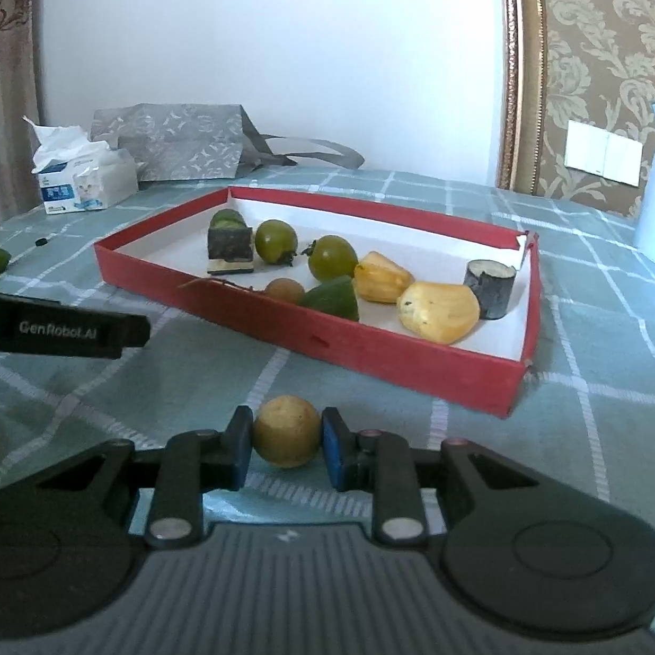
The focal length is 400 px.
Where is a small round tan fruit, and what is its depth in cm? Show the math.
Pixel: (288, 424)
Endpoints: (286, 395), (286, 468)
Apparent span = 468 - 395 = 73 px
Actual span ≈ 2.5 cm
Depth = focal length × actual span / apparent span = 400 × 2.5 / 73 = 13.7 cm
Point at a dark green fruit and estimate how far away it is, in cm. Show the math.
Pixel: (276, 242)
Endpoints: (273, 264), (278, 219)
Apparent span = √((278 - 273)² + (264 - 219)²) = 45 px
Actual span ≈ 3.6 cm
Depth = focal length × actual span / apparent span = 400 × 3.6 / 45 = 32.0 cm
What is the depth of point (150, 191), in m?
0.565
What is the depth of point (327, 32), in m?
0.642
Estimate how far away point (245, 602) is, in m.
0.041
